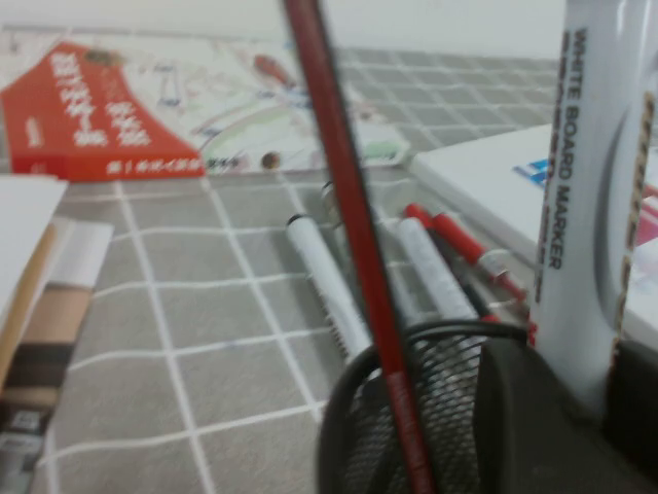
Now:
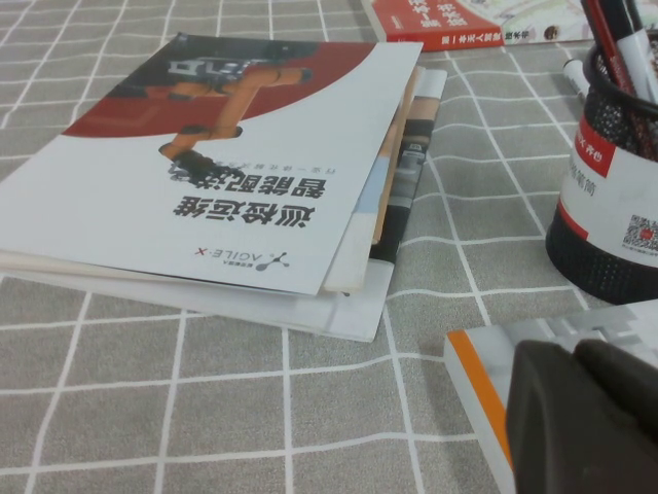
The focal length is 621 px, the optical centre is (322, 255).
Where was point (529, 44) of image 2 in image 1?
[241, 176]
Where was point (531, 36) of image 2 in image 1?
[242, 165]
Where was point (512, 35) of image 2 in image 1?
[216, 163]
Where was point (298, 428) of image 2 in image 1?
out of view
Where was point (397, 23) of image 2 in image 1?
[35, 134]
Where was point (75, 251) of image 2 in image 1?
out of view
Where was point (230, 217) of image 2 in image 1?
out of view
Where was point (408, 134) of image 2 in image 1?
[15, 385]
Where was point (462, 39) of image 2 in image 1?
[141, 167]
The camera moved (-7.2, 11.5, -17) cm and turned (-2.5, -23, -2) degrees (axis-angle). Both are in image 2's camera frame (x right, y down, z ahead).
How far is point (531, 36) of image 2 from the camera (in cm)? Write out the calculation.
Match in image 1: (242, 165)
Lens distortion: small
Without the rotation = (242, 165) rotated by (2.5, 23, 2) degrees = (500, 135)
Shift in y = 135 - 36 = 99 px
Pixels from centre = 135 - 255 = -120 px
Depth = (focal length * move down - pixels from centre * move ahead) / shift = (621 * 11.5 - (-120) * (-17)) / 99 = (7141.5 - 2040) / 99 = 5101.5 / 99 = 51.5 cm
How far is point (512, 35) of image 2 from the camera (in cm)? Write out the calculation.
Match in image 1: (216, 163)
Lens distortion: small
Without the rotation = (216, 163) rotated by (2.5, 23, 2) degrees = (473, 134)
Shift in y = 134 - 35 = 99 px
Pixels from centre = 134 - 255 = -121 px
Depth = (focal length * move down - pixels from centre * move ahead) / shift = (621 * 11.5 - (-121) * (-17)) / 99 = (7141.5 - 2057) / 99 = 5084.5 / 99 = 51.4 cm
